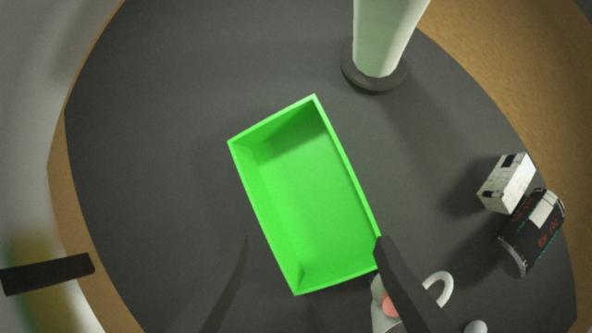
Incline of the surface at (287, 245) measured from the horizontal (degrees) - 89 deg
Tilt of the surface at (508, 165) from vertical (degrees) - 0 deg
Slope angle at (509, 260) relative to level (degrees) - 90 deg
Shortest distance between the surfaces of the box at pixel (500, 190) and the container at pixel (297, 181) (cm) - 15 cm
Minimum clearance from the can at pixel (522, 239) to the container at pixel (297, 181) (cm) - 15 cm
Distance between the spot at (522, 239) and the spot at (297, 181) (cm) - 30 cm
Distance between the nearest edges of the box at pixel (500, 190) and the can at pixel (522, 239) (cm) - 3 cm
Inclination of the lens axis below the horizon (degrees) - 76 deg
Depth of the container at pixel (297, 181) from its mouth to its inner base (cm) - 5 cm
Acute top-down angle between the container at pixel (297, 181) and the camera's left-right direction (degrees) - 65 deg
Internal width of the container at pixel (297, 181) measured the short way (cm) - 10 cm
